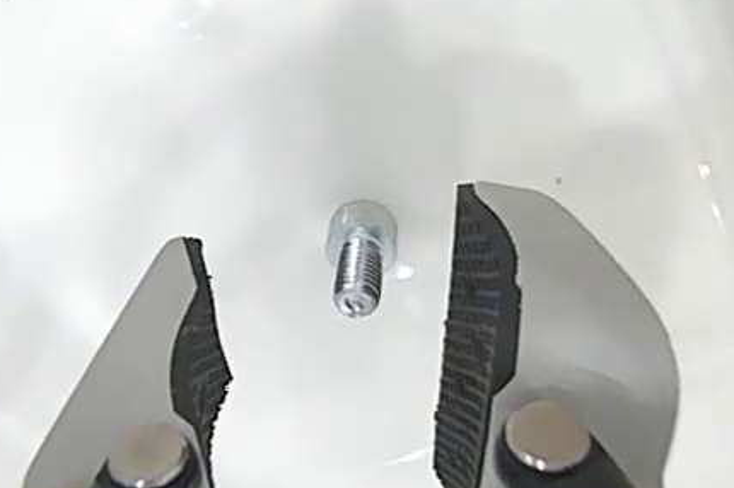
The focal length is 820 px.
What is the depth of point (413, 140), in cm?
13.9
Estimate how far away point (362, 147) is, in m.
0.14
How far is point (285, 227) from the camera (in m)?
0.15
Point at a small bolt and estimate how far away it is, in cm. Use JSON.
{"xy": [355, 265], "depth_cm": 14.5}
